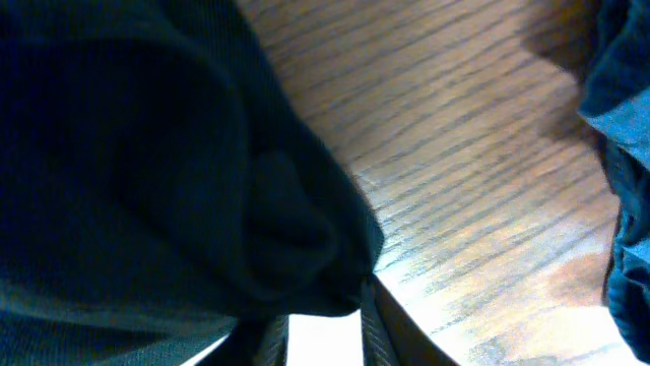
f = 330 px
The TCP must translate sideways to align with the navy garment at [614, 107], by 6.2 cm to the right.
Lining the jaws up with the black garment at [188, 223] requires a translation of 3.2 cm to the left and 2.9 cm up.
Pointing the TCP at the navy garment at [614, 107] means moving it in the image up.
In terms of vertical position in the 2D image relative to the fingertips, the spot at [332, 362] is further down.
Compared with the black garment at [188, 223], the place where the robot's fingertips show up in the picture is lower.
